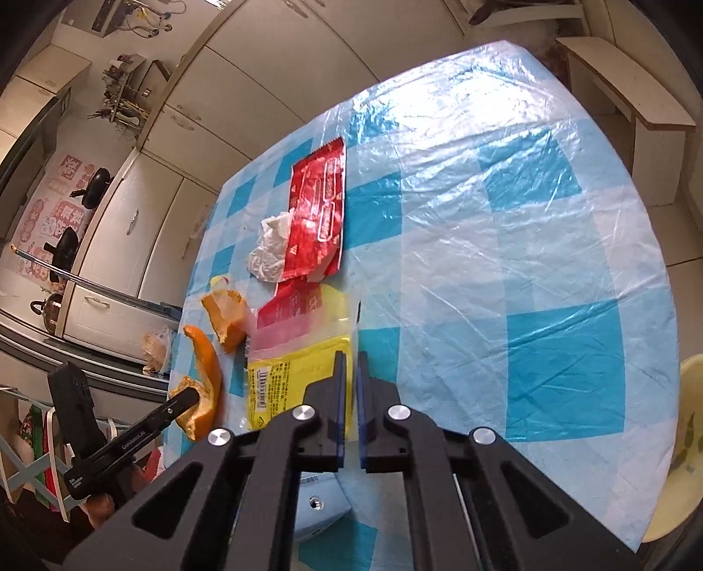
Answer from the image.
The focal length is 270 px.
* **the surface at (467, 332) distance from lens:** 11.5 cm
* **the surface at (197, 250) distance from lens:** 124.9 cm
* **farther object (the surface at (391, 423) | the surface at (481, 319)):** the surface at (481, 319)
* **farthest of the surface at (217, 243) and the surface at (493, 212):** the surface at (217, 243)
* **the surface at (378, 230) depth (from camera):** 17.0 cm
